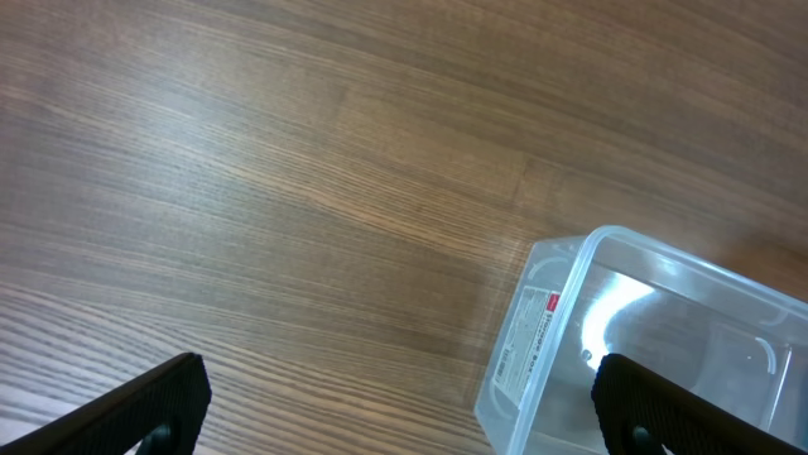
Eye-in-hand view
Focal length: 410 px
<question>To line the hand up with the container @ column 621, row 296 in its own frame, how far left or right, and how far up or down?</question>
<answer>right: 194 mm; down: 141 mm</answer>
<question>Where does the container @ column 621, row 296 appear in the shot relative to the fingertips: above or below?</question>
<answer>above</answer>
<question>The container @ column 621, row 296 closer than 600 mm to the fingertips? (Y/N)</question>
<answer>Y</answer>
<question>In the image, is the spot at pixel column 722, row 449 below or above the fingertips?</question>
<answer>below</answer>
